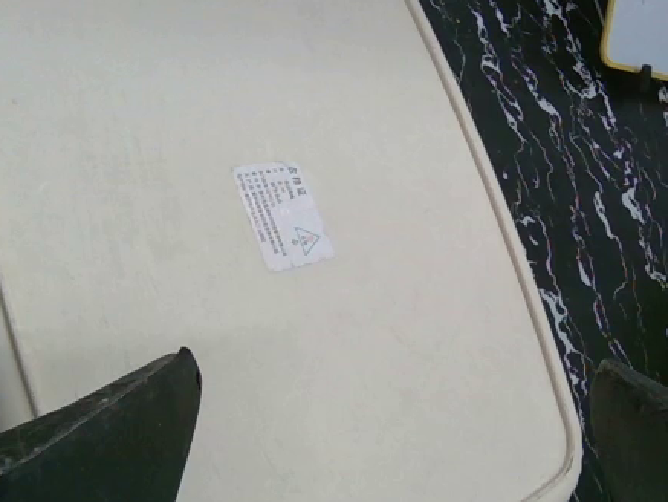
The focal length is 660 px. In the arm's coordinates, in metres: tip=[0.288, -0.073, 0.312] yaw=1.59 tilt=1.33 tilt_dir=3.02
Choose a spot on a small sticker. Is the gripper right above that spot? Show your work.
Small sticker: at (278, 201)
Going straight down, the gripper lands at: (239, 441)
Offset right in the picture: about 0.006 m
Offset up in the picture: about 0.099 m
Picture right, in the arm's axes = (cos(yaw), sin(yaw)) = (cos(1.59), sin(1.59)) = (-0.019, 1.000)
Picture up, in the arm's axes = (-sin(yaw), cos(yaw)) = (-1.000, -0.019)
Move = offset right * picture right + offset up * picture up = 0.006 * (-0.019, 1.000) + 0.099 * (-1.000, -0.019) = (-0.099, 0.004) m
New position = tip + move = (0.288, -0.073) + (-0.099, 0.004) = (0.189, -0.069) m
Distance to move = sqrt((-0.099)^2 + 0.004^2) = 0.099 m
Lined up (within 0.02 m)? 0.099 >= 0.02, so no
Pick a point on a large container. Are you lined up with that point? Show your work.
Large container: at (152, 48)
Going straight down, the gripper lands at: (239, 441)
Offset right in the picture: about -0.055 m
Offset up in the picture: about 0.153 m
Picture right, in the arm's axes = (cos(yaw), sin(yaw)) = (cos(1.59), sin(1.59)) = (-0.019, 1.000)
Picture up, in the arm's axes = (-sin(yaw), cos(yaw)) = (-1.000, -0.019)
Move = offset right * picture right + offset up * picture up = -0.055 * (-0.019, 1.000) + 0.153 * (-1.000, -0.019) = (-0.152, -0.058) m
New position = tip + move = (0.288, -0.073) + (-0.152, -0.058) = (0.136, -0.131) m
Distance to move = sqrt((-0.152)^2 + (-0.058)^2) = 0.163 m
Lined up (within 0.02 m)? 0.163 >= 0.02, so no
